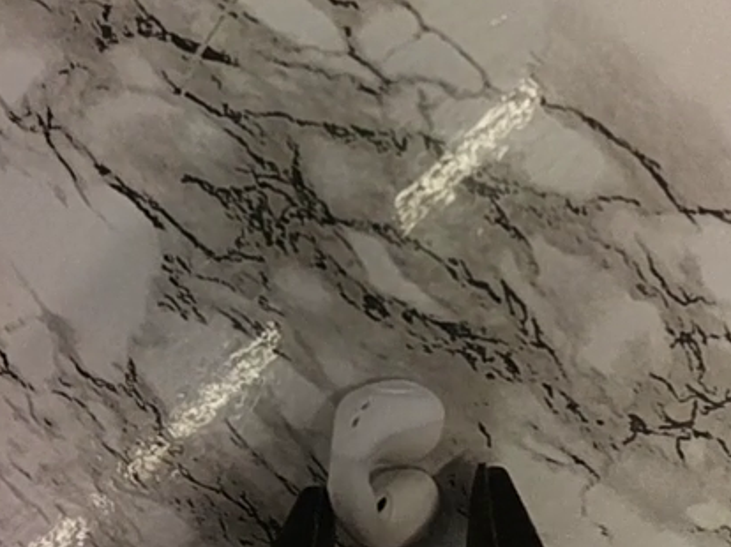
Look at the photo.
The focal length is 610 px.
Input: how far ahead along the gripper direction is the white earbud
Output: Along the gripper's pointing direction, the white earbud lies ahead of the fingertips by 0.4 inches.
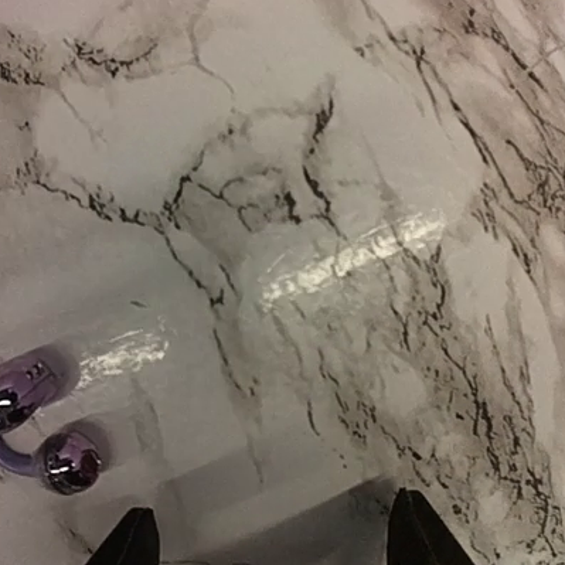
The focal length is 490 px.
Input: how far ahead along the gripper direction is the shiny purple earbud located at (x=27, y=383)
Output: Along the gripper's pointing direction, the shiny purple earbud located at (x=27, y=383) lies ahead of the fingertips by 0.4 inches.
